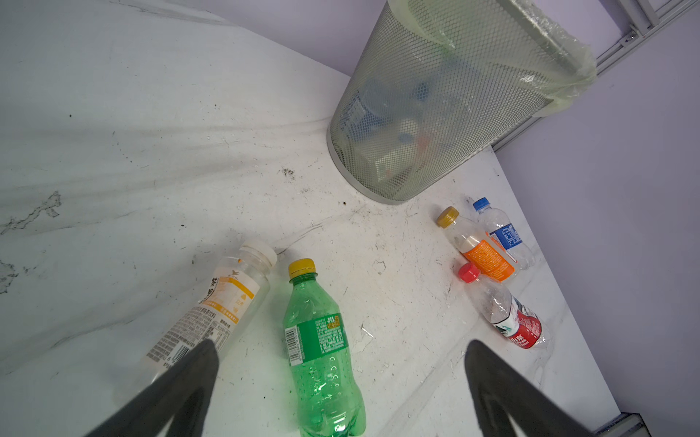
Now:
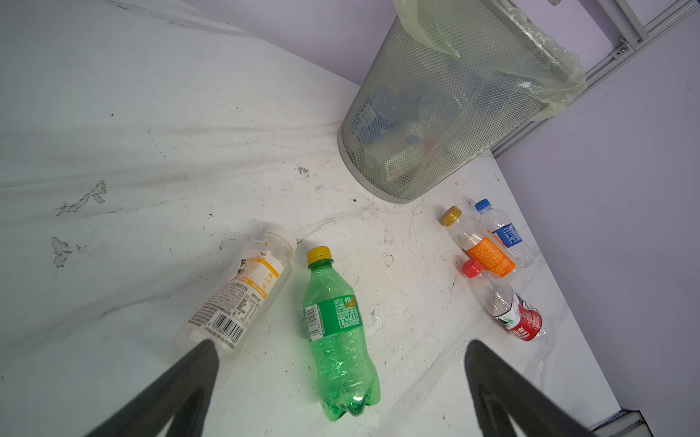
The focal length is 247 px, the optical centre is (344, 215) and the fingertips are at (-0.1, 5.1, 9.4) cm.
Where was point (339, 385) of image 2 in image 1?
[321, 413]
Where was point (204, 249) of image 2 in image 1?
[174, 265]
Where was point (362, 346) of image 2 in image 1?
[347, 370]
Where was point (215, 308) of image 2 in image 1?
[177, 339]
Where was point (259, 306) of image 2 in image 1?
[229, 332]
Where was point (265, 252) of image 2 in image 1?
[238, 271]
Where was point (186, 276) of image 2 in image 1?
[153, 297]
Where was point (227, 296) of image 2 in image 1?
[191, 324]
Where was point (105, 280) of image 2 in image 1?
[57, 306]
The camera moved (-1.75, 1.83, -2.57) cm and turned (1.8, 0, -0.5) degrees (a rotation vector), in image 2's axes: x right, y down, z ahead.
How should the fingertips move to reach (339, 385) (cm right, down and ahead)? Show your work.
Same point in image 1: (321, 413)
Lens distortion: small
Without the rotation = (321, 413) rotated by (-1.8, 0, 0.5) degrees = (319, 426)
Parallax in y = 426 - 385 = 41 px
Pixels from centre = 426 - 215 = 211 px
Depth = (focal length · move down - pixels from centre · move ahead) / parallax = (247 · 1.83 - 211 · (-2.57)) / 41 = (452.01 - (-542.27)) / 41 = 994.28 / 41 = 24.3 cm
Right of the camera ≈ -0.5 cm
Down from the camera ≈ 15.7 cm
Offset = (right, down, depth) - fingertips = (-0.5, 15.7, 24.3) - (-0.1, 5.1, 9.4) = (-0.4, 10.6, 14.9) cm
Between the fingers? no
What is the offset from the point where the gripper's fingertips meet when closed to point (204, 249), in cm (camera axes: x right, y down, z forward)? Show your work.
Same point in image 1: (174, 265)
Lens distortion: small
Without the rotation = (174, 265) rotated by (-1.8, 0, 0.5) degrees = (172, 272)
Parallax in x = 172 - 204 = -32 px
Pixels from centre = 172 - 344 = -172 px
Depth = (focal length · move right - pixels from centre · move ahead) / parallax = (247 · (-1.75) - (-172) · (-2.57)) / (-32) = (-432.25 - 442.04) / (-32) = -874.29 / (-32) = 27.3 cm
Right of the camera ≈ -15.5 cm
Down from the camera ≈ 3.6 cm
Offset = (right, down, depth) - fingertips = (-15.5, 3.6, 27.3) - (-0.1, 5.1, 9.4) = (-15.4, -1.5, 17.9) cm
Between the fingers? no
